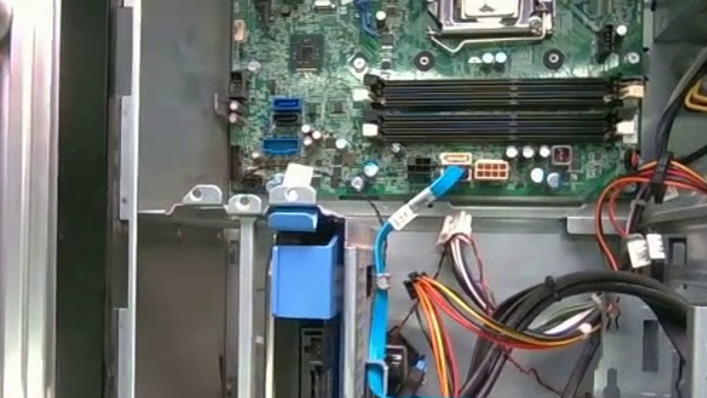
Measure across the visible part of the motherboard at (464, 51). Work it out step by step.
Real size ≈ 24.9 cm
Edges: (234, 51), (643, 51)
Apparent size = 643 − 234 = 409 px
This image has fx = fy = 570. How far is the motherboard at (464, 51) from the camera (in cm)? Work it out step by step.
Depth = focal length × real size ÷ apparent size = 570 × 24.9 ÷ 409 = 34.7 cm
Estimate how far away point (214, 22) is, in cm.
34.2
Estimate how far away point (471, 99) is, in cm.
33.5
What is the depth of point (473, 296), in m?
0.316
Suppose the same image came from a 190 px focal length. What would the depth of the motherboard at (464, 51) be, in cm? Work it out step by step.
Depth = focal length × real size ÷ apparent size = 190 × 24.9 ÷ 409 = 11.6 cm
